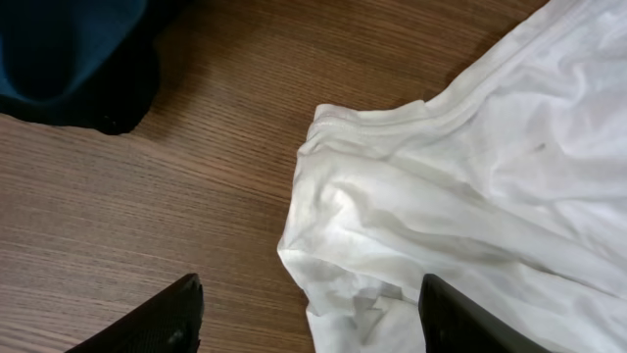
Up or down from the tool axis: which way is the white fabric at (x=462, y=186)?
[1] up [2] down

2

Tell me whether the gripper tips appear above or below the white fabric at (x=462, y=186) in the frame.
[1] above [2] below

2

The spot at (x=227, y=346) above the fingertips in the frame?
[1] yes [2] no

2

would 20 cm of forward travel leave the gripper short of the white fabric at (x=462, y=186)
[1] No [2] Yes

1

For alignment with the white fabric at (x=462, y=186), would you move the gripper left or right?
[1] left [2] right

2

